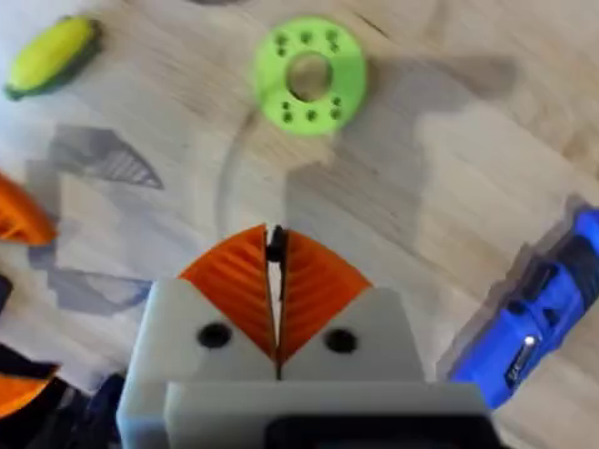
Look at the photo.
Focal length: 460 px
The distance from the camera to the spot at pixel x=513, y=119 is 380 mm.
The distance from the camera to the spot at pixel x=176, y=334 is 167 mm.
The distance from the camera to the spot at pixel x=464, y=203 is 400 mm.
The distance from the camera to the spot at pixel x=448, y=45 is 365 mm.
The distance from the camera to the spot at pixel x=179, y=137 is 389 mm.
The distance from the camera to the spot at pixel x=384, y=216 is 405 mm.
